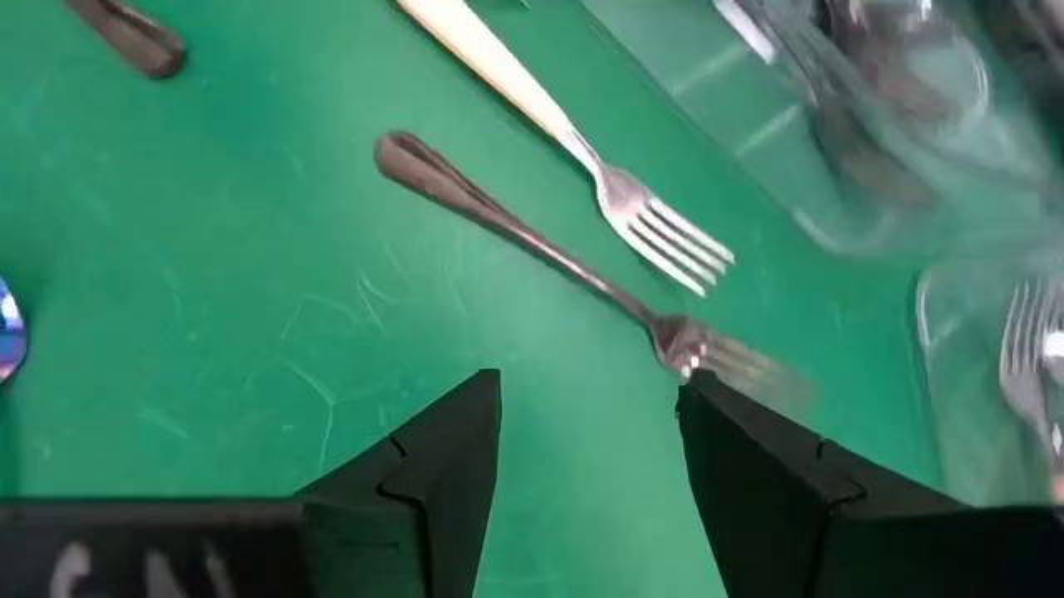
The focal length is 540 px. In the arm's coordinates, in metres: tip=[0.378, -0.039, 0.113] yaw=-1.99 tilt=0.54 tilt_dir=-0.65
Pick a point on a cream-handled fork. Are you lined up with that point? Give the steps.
Cream-handled fork: pixel (677, 248)
Where the gripper would land: (526, 393)
Error right in the picture ≈ 0.068 m
Error up in the picture ≈ 0.064 m
Picture right, in the arm's axes = (cos(yaw), sin(yaw)) = (cos(-1.99), sin(-1.99)) = (-0.407, -0.913)
Picture up, in the arm's axes = (-sin(yaw), cos(yaw)) = (0.913, -0.407)
Move = error right × picture right + error up × picture up = 0.068 × (-0.407, -0.913) + 0.064 × (0.913, -0.407) = (0.031, -0.088) m
Target = tip + move = (0.378, -0.039) + (0.031, -0.088) = (0.409, -0.127) m
Length of the move = √(0.031² + (-0.088)²) = 0.093 m
Lined up (within 0.02 m)? 0.093 ≥ 0.02, so no
